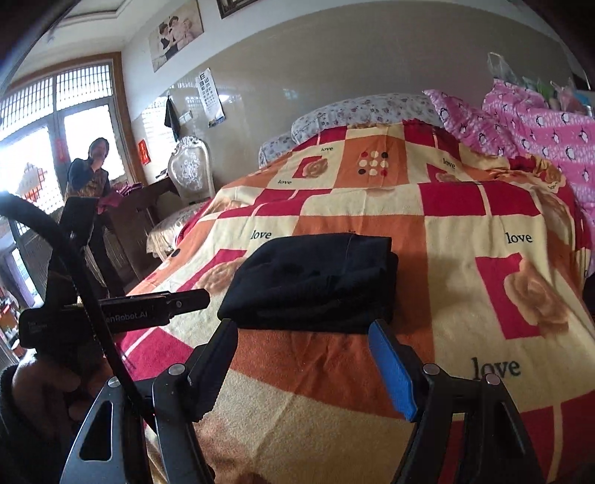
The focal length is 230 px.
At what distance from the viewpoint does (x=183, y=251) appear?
552 mm

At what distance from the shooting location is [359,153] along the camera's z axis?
2.579 feet

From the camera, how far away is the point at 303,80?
1.099 meters

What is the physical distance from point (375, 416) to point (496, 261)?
0.272 metres

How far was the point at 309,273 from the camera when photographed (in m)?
0.263

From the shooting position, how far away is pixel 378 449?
0.384ft

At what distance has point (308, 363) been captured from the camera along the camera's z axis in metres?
0.206

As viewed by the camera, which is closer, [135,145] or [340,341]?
[340,341]

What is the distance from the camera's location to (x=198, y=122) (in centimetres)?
148.2

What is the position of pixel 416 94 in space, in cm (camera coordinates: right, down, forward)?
(56.1, -81.7, 76.6)

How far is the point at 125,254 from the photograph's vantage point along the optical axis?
133.1 cm

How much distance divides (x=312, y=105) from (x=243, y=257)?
4.057 feet

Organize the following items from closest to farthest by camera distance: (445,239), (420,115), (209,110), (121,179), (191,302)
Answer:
(191,302) < (445,239) < (420,115) < (209,110) < (121,179)

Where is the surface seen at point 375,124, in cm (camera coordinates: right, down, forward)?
(33.4, -61.5, 83.8)

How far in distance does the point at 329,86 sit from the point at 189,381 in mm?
1520

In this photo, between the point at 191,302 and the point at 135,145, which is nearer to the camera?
the point at 191,302

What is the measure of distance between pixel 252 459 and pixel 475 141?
119.0 centimetres
